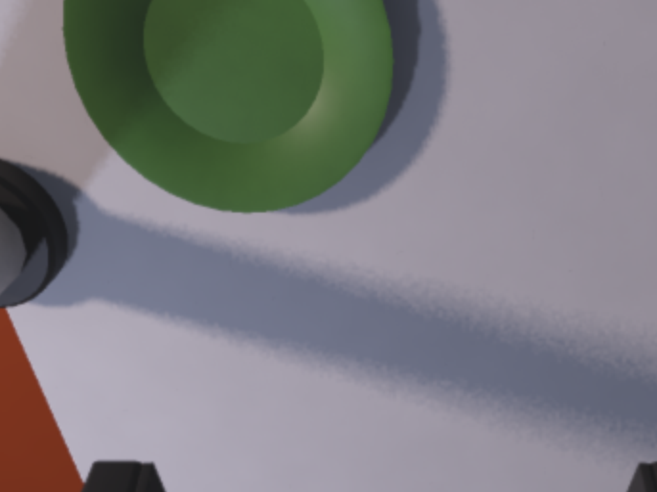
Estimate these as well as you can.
<question>How far forward until the jaws are level with the plate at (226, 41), in millimetres?</question>
<answer>In the gripper's forward direction, the gap from the tips to the plate measures 300 millimetres.</answer>
<question>In the approach direction, what's the distance between the fingertips and the surface at (453, 334), in millimetres?</question>
<answer>The remaining forward travel before the fingers are even with the surface at (453, 334) is 250 millimetres.</answer>
<question>The plate right of the gripper? Yes or no?</question>
<answer>No</answer>
<question>Give the horizontal offset in the image from the fingertips to the surface at (453, 334). Use millimetres.</question>
<answer>The arm's lateral step to align the jaws with the surface at (453, 334) is 33 millimetres right.</answer>
